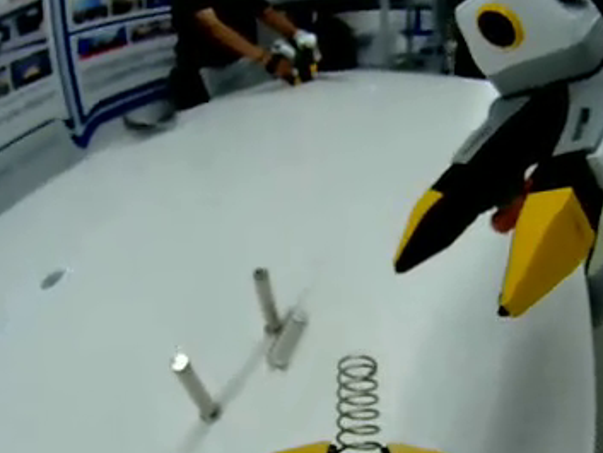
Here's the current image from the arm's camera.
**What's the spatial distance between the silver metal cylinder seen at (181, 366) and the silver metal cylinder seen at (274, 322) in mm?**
99 mm

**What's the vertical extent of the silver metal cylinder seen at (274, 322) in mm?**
55 mm

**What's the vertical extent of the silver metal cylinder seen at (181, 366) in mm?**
57 mm

